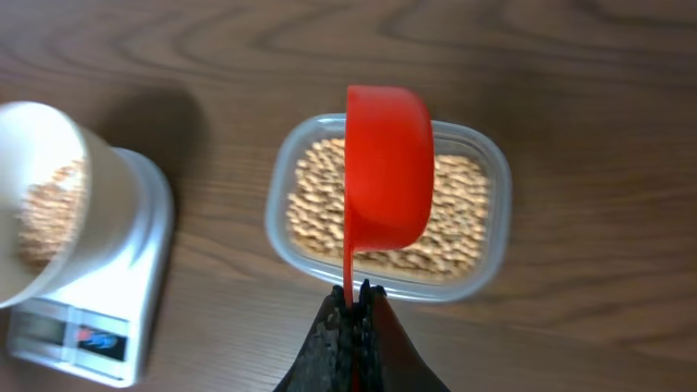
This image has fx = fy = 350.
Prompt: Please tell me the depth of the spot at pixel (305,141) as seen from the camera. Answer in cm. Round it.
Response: 26 centimeters

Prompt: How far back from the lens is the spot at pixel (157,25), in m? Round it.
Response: 0.42 meters

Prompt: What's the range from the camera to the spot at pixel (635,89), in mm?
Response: 279 millimeters

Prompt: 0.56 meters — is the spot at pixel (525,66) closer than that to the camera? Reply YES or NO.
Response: YES

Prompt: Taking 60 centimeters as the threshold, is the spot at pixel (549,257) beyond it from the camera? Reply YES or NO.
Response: NO

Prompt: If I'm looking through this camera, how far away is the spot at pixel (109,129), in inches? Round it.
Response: 16 inches

